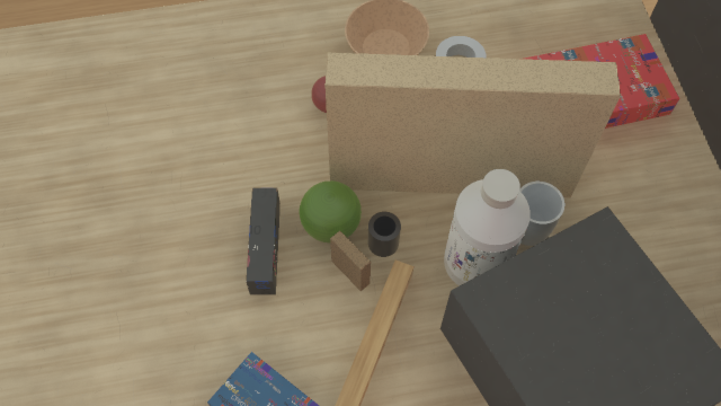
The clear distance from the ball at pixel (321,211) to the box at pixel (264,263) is 0.9 inches.
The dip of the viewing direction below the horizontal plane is 62°.
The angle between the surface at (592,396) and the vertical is 90°.
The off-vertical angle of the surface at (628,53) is 90°.
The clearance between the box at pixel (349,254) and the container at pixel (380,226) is 0.9 inches.
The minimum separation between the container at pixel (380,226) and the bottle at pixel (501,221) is 1.8 inches.
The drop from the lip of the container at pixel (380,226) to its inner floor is 1.2 inches.
